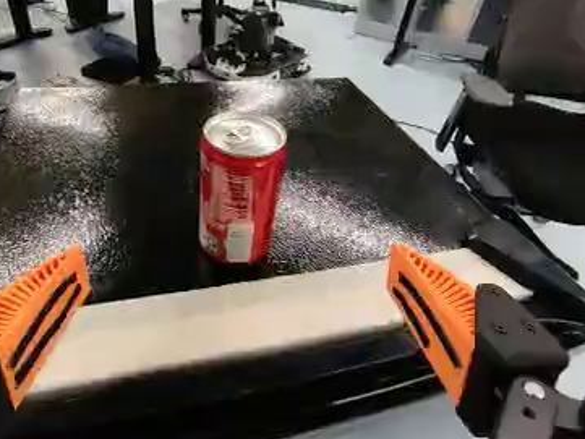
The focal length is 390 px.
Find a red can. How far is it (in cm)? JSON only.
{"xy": [245, 195], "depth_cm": 25.3}
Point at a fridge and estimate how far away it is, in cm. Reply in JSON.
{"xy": [78, 185], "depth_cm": 35.0}
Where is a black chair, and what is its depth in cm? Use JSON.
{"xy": [566, 34], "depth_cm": 119.1}
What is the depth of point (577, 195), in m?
1.01
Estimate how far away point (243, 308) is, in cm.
26.3
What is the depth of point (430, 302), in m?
0.14
